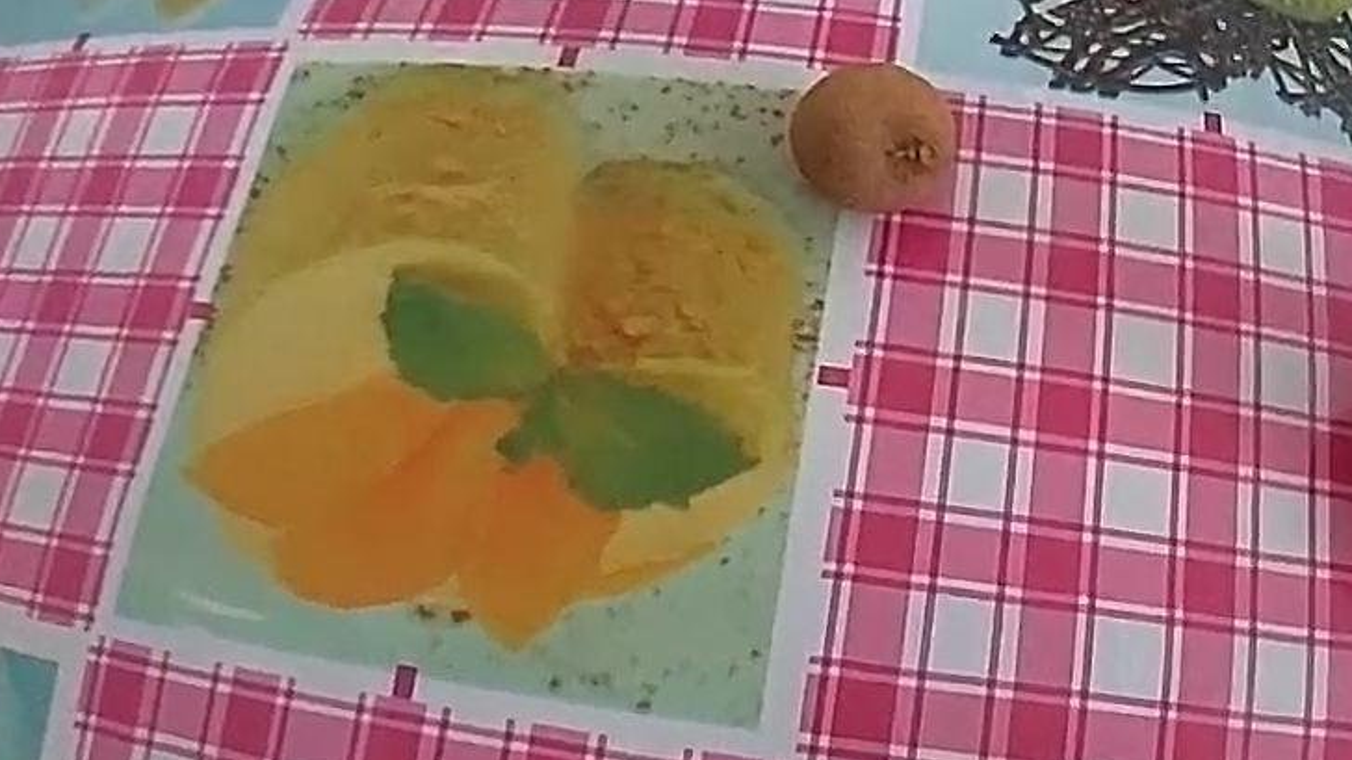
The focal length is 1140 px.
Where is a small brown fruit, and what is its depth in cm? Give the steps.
Position in the image: (873, 129)
Edge pixels: (786, 139), (957, 139)
Apparent span = 957 - 786 = 171 px
True span ≈ 2.8 cm
Distance from the camera = focal length × true span / apparent span = 1140 × 2.8 / 171 = 18.7 cm
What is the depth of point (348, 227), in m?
0.191
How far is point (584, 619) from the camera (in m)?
0.172
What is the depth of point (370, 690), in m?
0.167
